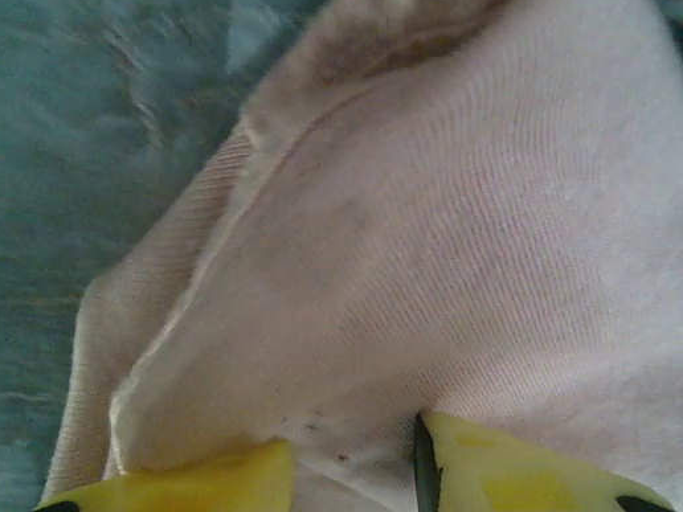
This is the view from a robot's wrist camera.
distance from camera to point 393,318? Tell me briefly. 8.4 cm, roughly.
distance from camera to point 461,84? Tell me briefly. 7.5 cm, roughly.
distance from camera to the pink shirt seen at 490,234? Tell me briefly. 8.5 cm, roughly.
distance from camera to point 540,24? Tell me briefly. 7.6 cm, roughly.
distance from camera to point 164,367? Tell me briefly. 7.6 cm, roughly.
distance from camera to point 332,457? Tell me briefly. 9.2 cm, roughly.
